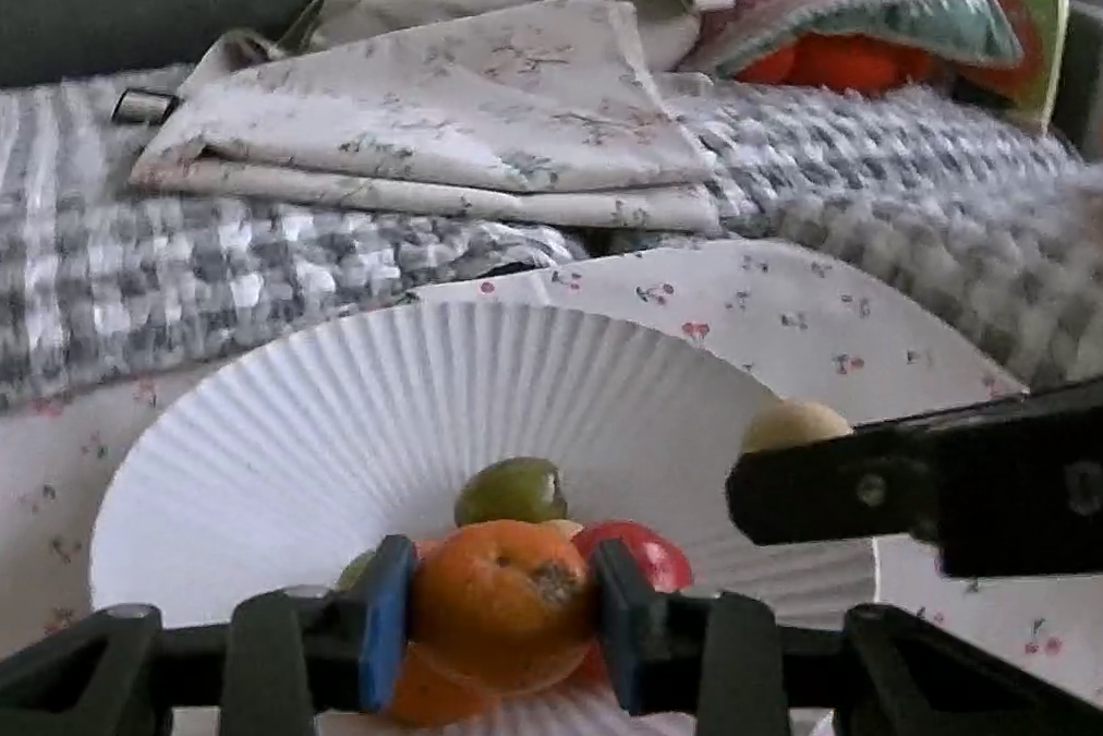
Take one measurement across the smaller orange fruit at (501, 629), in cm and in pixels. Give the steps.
Physical span ≈ 2.9 cm
Edges: (501, 520), (501, 694)
Span in pixels = 694 - 520 = 174 px
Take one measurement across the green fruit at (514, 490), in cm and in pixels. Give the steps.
Physical span ≈ 3.2 cm
Edges: (458, 493), (561, 488)
Span in pixels = sqrt((561 - 458)^2 + (493 - 488)^2) = 103 px
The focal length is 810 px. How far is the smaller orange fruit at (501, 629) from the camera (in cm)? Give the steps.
Distance from the camera = focal length * physical span / span in pixels = 810 * 2.9 / 174 = 13.5 cm
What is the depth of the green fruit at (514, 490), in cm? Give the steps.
Distance from the camera = focal length * physical span / span in pixels = 810 * 3.2 / 103 = 25.2 cm
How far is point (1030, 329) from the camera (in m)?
0.310
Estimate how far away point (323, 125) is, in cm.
43.2
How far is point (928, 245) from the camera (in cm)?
36.2
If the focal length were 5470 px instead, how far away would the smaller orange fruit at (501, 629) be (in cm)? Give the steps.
Distance from the camera = focal length * physical span / span in pixels = 5470 * 2.9 / 174 = 91.2 cm
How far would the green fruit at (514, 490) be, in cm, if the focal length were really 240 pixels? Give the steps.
Distance from the camera = focal length * physical span / span in pixels = 240 * 3.2 / 103 = 7.5 cm
